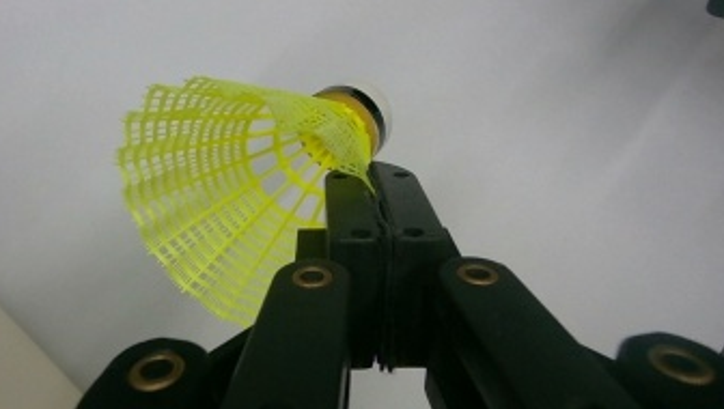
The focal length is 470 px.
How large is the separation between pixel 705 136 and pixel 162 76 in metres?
0.304

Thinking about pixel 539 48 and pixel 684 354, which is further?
pixel 539 48

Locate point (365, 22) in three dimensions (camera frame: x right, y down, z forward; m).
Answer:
(0.001, -0.104, 0.272)

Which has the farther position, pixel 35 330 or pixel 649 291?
pixel 649 291

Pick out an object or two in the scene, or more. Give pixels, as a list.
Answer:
- yellow mesh-skirted shuttlecock (220, 199)

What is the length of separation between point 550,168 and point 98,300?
23.7 centimetres

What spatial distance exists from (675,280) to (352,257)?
23.1cm

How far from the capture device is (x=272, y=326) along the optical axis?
0.066 meters

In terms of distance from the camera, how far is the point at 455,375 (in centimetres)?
7.6

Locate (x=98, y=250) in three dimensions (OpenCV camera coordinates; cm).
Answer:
(-12.5, 2.2, 21.3)

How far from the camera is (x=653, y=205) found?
0.260 meters

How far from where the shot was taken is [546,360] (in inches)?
2.38

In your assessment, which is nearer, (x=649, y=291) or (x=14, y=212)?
(x=14, y=212)

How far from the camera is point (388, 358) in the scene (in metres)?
0.088

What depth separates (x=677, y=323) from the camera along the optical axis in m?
0.241

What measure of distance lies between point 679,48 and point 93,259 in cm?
35.0

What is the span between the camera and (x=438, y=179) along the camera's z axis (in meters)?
0.248

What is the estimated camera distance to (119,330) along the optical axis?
204 millimetres
